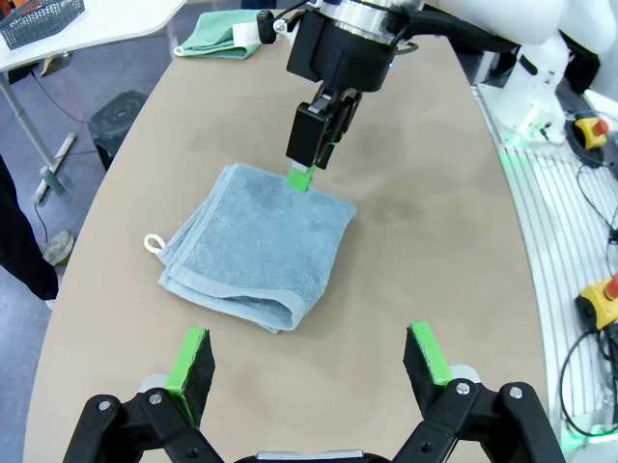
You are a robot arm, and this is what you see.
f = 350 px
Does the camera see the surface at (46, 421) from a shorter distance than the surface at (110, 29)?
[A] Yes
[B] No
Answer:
A
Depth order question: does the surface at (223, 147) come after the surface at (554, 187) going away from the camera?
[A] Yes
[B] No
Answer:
B
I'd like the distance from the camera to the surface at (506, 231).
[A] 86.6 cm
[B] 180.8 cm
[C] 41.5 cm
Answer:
C
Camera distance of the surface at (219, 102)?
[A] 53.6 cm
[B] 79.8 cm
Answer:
A
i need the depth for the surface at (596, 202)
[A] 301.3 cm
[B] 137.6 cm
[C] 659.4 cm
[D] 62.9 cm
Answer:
D
